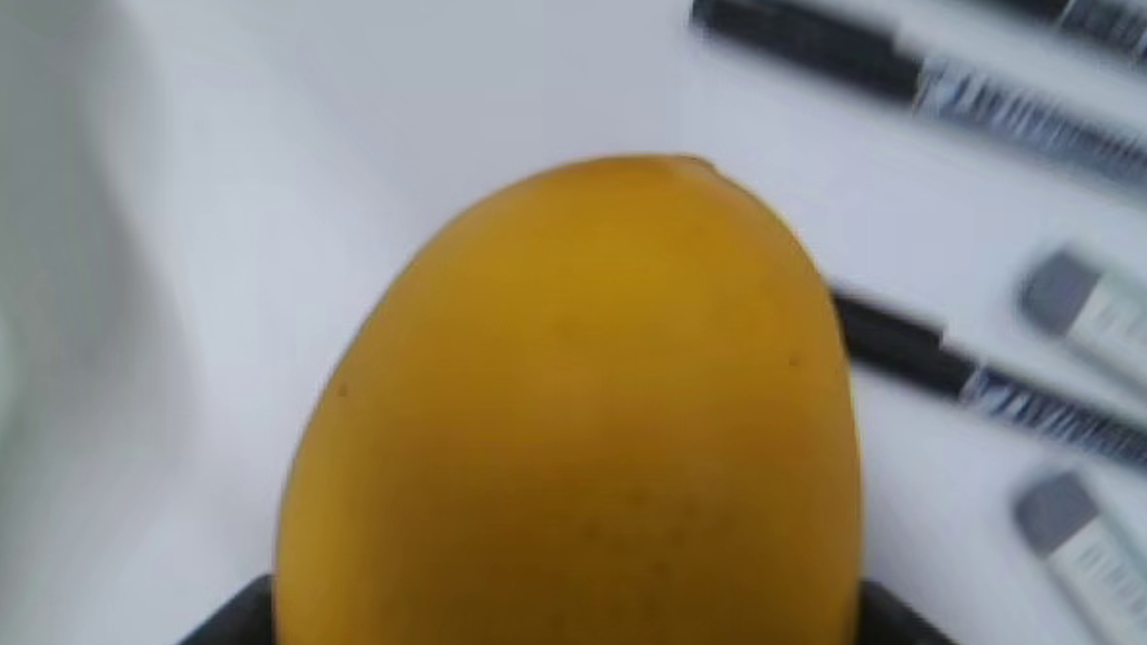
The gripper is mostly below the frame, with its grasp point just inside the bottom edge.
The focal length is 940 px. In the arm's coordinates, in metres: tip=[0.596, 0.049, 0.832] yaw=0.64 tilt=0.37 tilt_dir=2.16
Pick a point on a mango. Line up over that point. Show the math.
Mango: pixel (570, 534)
Going straight down, the gripper lands at: (560, 642)
Gap right in the image: about -0.001 m
Gap up in the image: about 0.020 m
Image right, in the arm's axes = (cos(yaw), sin(yaw)) = (cos(0.64), sin(0.64)) = (0.802, 0.597)
Image up, in the arm's axes = (-sin(yaw), cos(yaw)) = (-0.597, 0.802)
Move = gap right * image right + gap up * image up = -0.001 * (0.802, 0.597) + 0.020 * (-0.597, 0.802) = (-0.013, 0.015) m
New position = tip + move = (0.596, 0.049) + (-0.013, 0.015) = (0.583, 0.064) m
Distance to move = sqrt((-0.013)^2 + 0.015^2) = 0.01985 m
Lined up already (within 0.02 m)? 0.01985 < 0.02, so yes
